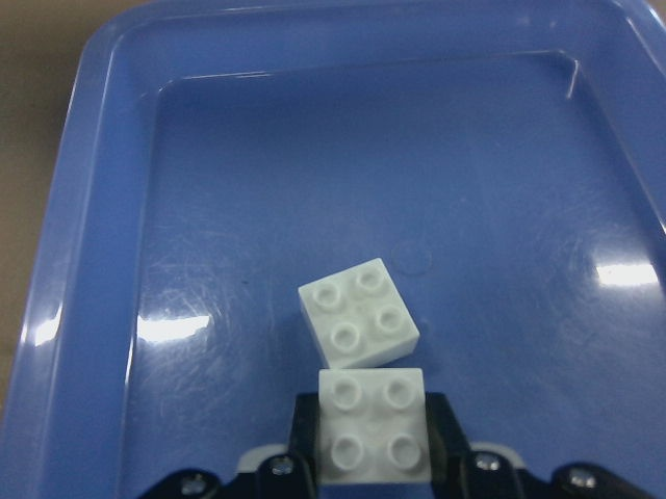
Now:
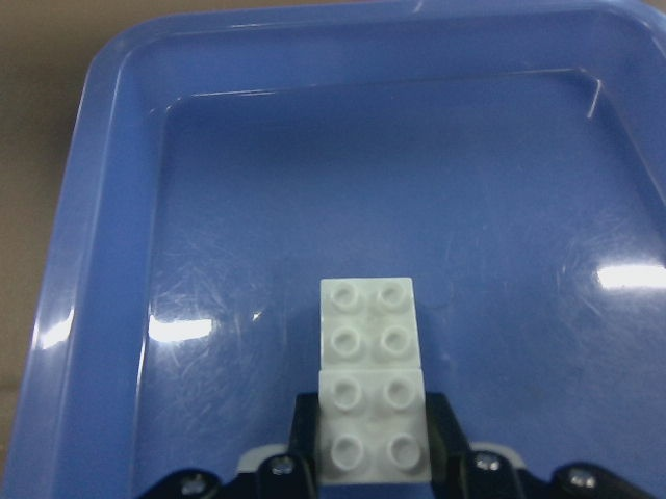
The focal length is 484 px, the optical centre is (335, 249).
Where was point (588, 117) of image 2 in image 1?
[568, 99]
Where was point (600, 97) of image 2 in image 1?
[578, 78]
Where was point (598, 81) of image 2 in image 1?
[576, 62]
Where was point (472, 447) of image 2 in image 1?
on the gripper
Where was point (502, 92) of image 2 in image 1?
[482, 73]
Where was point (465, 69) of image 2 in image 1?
[447, 52]
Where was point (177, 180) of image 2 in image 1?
[168, 158]
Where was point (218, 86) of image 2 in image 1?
[207, 70]
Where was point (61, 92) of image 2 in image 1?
[56, 76]
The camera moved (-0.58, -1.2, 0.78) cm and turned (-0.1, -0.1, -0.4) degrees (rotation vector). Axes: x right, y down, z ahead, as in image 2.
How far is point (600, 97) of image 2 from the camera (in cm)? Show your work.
Match in image 1: (578, 78)
Lens distortion: small
Without the rotation = (578, 78) rotated by (0.1, 0.1, 0.4) degrees = (580, 79)
Disparity in x = 580 - 600 = -20 px
Pixels from centre = 580 - 335 = 245 px
Depth = (focal length * move right - pixels from centre * move ahead) / disparity = (484 * (-0.58) - 245 * 0.78) / (-20) = (-280.72 - 191.1) / (-20) = -471.82 / (-20) = 23.6 cm
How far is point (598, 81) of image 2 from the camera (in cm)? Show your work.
Match in image 1: (576, 62)
Lens distortion: small
Without the rotation = (576, 62) rotated by (0.1, 0.1, 0.4) degrees = (579, 63)
Disparity in x = 579 - 598 = -19 px
Pixels from centre = 579 - 335 = 244 px
Depth = (focal length * move right - pixels from centre * move ahead) / disparity = (484 * (-0.58) - 244 * 0.78) / (-19) = (-280.72 - 190.32) / (-19) = -471.04 / (-19) = 24.8 cm
